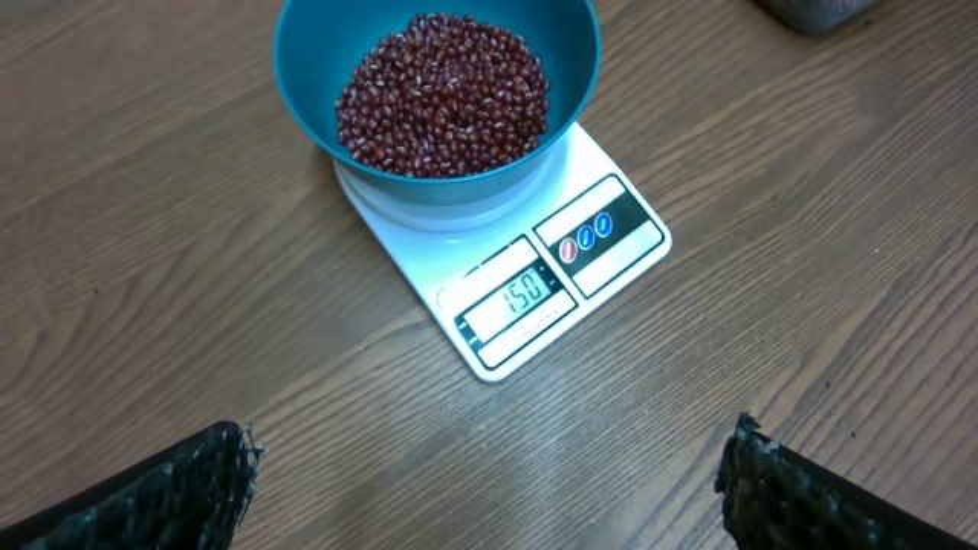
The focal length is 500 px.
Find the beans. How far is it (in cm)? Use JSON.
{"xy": [443, 92], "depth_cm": 29.6}
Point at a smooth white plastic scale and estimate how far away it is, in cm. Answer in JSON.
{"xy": [420, 263], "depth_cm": 30.1}
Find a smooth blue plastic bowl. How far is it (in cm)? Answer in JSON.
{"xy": [303, 64], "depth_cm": 26.6}
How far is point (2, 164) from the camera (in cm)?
34.2
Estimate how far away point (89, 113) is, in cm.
35.6
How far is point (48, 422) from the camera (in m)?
0.288
